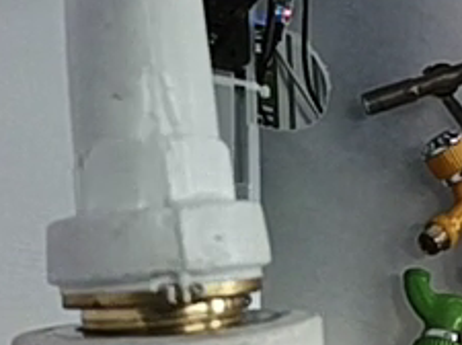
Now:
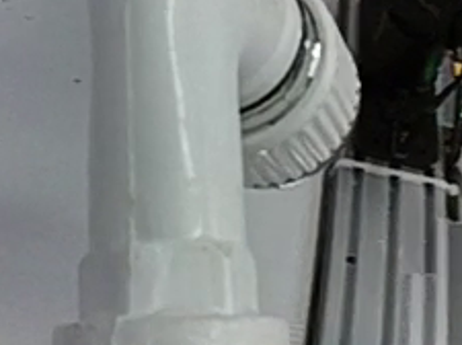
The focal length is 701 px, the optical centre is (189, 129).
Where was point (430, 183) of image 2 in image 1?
[241, 86]
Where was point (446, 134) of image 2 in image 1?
[258, 33]
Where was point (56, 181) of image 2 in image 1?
out of view
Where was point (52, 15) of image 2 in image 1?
out of view
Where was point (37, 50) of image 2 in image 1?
out of view
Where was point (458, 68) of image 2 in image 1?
out of view
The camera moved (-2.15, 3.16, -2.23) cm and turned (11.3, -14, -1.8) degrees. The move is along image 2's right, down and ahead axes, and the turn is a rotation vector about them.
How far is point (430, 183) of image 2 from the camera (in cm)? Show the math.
In image 1: (241, 86)
Lens distortion: too large to triangulate
Estimated depth ~ 52.7 cm
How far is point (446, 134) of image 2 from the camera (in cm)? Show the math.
In image 1: (258, 33)
Lens distortion: too large to triangulate
Estimated depth ~ 56.0 cm
